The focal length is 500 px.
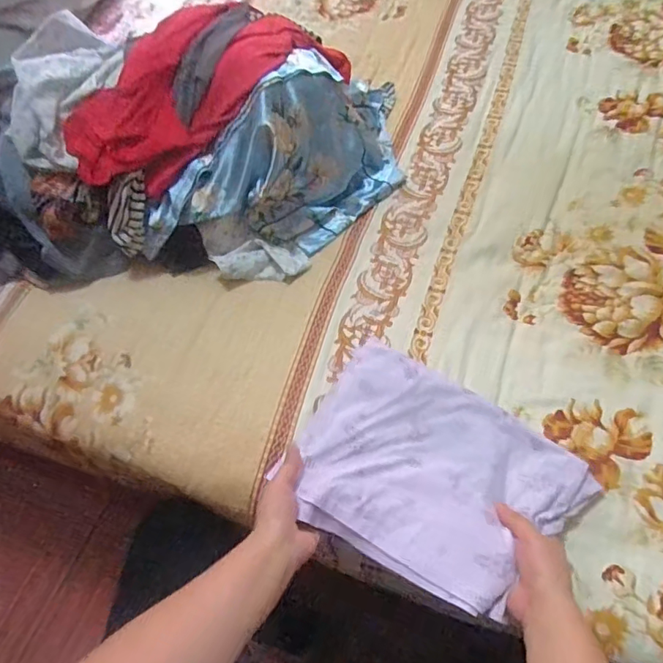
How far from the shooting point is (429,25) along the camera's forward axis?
102.7cm

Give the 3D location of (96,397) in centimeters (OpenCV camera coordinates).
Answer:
(-31.5, 8.9, 66.5)

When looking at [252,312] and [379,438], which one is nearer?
[379,438]

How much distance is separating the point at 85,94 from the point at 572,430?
30.69 inches

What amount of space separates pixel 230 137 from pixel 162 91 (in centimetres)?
10.7

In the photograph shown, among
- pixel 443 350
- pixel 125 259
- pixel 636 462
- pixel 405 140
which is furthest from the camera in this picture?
pixel 405 140

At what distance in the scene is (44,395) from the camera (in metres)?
0.681

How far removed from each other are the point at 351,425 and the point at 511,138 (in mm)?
580

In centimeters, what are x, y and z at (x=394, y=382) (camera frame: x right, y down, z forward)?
(7.4, 6.0, 58.2)

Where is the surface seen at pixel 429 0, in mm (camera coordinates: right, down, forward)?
(214, -721, 1080)

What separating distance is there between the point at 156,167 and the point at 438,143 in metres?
0.464

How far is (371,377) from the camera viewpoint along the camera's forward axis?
586mm

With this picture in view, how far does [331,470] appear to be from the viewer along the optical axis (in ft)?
1.771

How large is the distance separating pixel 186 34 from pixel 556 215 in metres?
0.602

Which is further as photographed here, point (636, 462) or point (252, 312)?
point (252, 312)

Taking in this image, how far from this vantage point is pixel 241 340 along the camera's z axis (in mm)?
694

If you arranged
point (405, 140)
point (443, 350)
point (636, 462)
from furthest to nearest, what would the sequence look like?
point (405, 140) → point (443, 350) → point (636, 462)

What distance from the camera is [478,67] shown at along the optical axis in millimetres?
937

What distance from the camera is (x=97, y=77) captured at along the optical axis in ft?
2.310

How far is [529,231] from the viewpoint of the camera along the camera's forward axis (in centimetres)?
75.3

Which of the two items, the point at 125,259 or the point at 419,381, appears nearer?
the point at 419,381

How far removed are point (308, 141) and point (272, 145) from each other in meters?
0.080

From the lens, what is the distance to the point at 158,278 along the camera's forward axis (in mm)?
758
